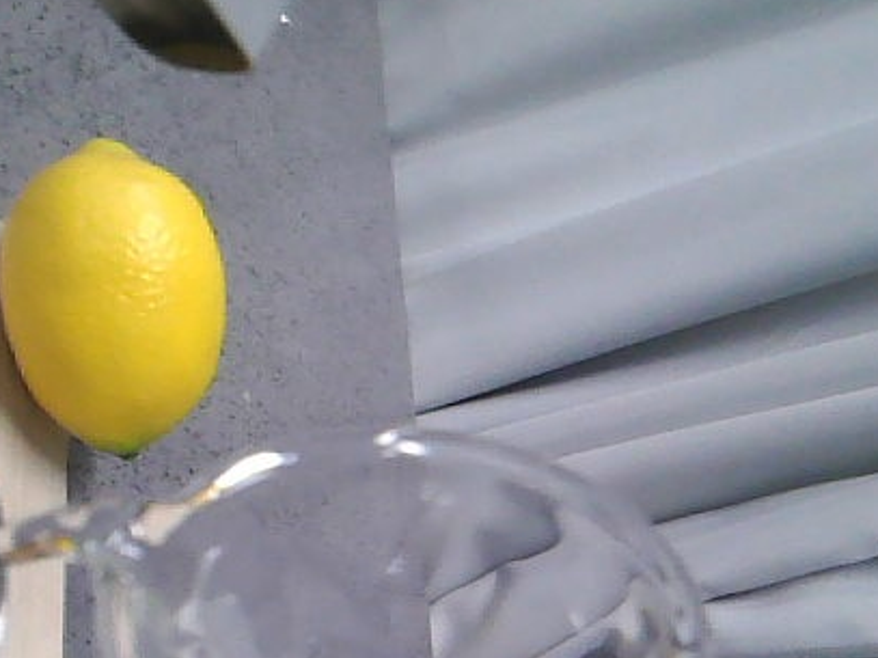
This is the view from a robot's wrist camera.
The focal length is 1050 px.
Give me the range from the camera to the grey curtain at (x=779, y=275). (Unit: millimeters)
~590 millimeters
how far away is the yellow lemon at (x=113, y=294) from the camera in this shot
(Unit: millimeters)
~280 millimeters
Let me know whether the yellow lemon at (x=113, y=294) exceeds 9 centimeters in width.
nope
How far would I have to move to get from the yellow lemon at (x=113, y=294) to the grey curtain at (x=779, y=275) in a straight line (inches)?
~16.8 inches
